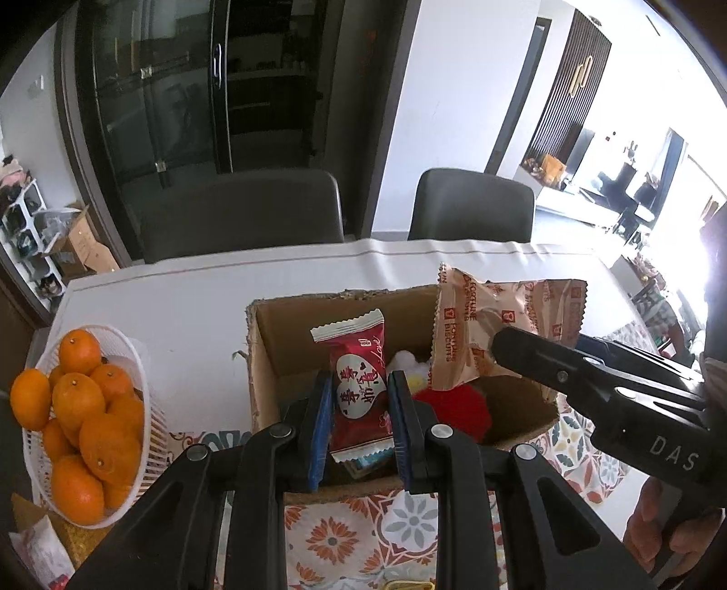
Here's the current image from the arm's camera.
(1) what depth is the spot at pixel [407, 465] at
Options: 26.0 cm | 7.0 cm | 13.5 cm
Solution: 7.0 cm
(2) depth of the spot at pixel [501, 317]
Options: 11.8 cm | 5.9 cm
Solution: 11.8 cm
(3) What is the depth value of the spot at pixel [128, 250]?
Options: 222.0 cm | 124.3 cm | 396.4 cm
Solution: 124.3 cm
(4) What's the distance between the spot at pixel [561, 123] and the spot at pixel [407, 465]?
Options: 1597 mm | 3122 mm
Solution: 3122 mm
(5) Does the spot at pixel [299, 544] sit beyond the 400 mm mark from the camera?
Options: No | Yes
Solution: No
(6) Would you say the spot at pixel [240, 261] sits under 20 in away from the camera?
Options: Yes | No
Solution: Yes
